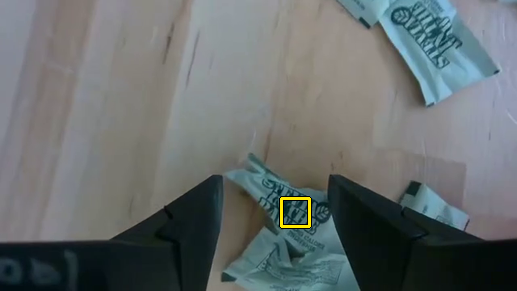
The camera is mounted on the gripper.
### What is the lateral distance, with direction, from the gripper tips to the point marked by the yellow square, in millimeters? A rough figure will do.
Right by 5 mm

